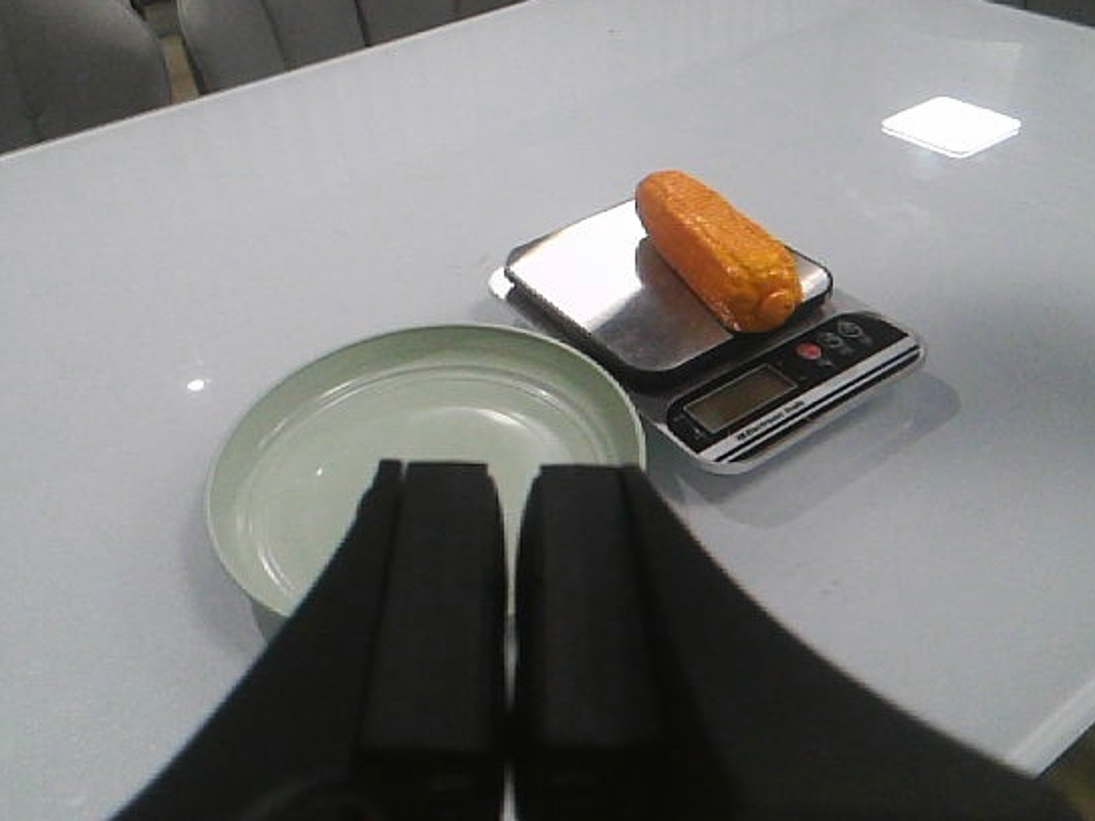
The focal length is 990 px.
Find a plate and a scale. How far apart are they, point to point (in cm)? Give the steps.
Plate: at (507, 398), depth ≈ 50.7 cm
Scale: at (737, 398), depth ≈ 47.1 cm
Gap in the image plane ≈ 11.0 cm
Depth gap = 50.7 - 47.1 = 3.6 cm
Straight-line distance = √(gap in the image plane² + depth gap²) = √(11.0² + 3.6²) = 11.6 cm
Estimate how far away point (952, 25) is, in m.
0.894
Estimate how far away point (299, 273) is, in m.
0.638
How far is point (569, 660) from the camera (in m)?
0.083
